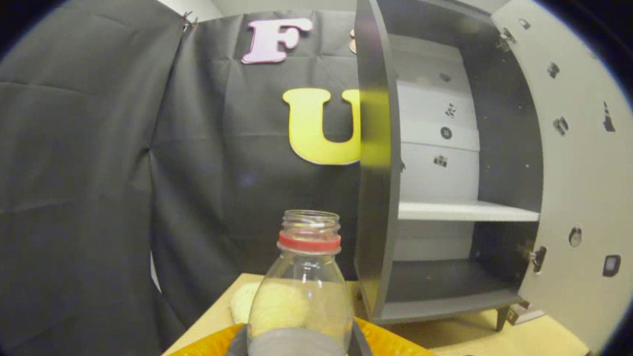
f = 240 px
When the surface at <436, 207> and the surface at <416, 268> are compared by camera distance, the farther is the surface at <416, 268>.
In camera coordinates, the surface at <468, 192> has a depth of 61.6 centimeters.
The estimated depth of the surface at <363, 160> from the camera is 61.3 centimeters.
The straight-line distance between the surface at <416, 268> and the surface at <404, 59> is 72.3 centimeters.
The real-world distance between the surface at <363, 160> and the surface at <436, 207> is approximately 25.5 centimeters.
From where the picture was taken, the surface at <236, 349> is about 8.5 centimeters away.
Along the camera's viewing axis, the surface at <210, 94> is 81.3 centimeters out.
